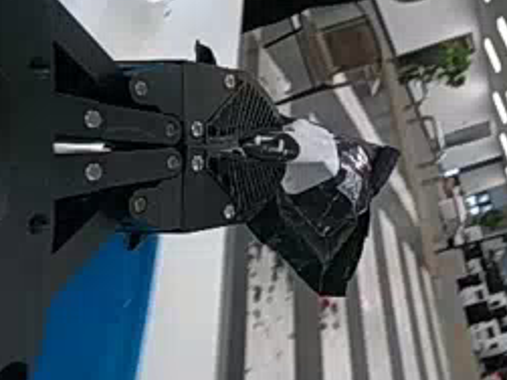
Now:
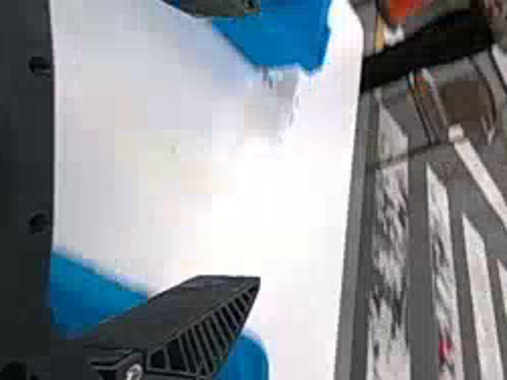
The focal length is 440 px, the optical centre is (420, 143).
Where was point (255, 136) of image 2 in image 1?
[125, 20]
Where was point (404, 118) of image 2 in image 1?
[287, 62]
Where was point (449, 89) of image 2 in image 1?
[334, 36]
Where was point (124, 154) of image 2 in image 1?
out of view
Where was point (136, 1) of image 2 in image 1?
out of view
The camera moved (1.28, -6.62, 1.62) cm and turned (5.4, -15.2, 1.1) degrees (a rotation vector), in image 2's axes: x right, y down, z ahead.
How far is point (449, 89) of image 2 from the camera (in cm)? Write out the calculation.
In image 1: (334, 36)
Lens distortion: small
Without the rotation = (334, 36) rotated by (-5.4, 15.2, -1.1) degrees = (451, 81)
Shift in y = 81 - 89 = -8 px, too small to triangulate
Depth ~ 279.6 cm
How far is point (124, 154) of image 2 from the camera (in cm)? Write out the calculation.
In image 1: out of view, so can't triangulate
Depth ~ 34.0 cm
